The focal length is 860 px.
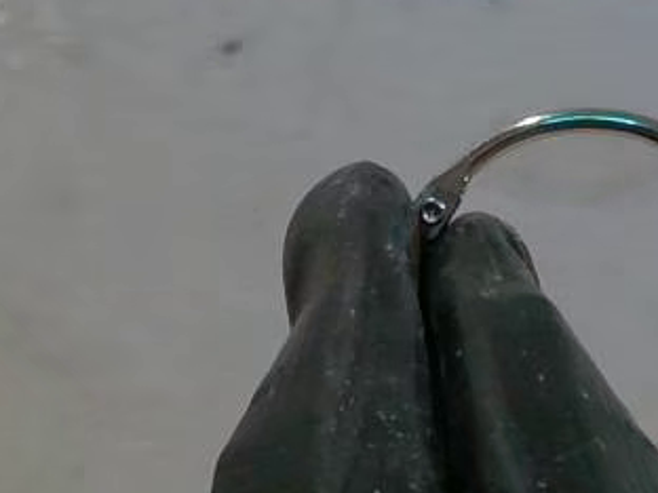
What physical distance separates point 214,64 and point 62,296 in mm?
174

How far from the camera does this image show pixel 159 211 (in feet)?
1.49

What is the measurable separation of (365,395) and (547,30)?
31.0 centimetres

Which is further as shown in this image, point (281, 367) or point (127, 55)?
point (127, 55)

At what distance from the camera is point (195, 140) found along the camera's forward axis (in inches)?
17.02

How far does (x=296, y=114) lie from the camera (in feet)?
1.32

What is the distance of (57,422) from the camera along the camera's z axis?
531mm

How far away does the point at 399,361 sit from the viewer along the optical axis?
68 millimetres

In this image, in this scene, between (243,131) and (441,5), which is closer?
(441,5)

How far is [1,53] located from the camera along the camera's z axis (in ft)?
1.55

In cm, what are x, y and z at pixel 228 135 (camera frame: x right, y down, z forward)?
(-4.8, -5.5, 42.3)

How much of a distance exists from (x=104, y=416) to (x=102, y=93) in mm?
190

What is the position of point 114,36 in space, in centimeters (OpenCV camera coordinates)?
(-10.7, -10.7, 43.8)

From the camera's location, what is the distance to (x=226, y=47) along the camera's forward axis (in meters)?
0.41

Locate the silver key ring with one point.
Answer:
(640, 272)

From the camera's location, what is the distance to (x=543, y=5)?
0.34 metres

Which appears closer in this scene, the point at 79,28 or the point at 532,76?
the point at 532,76
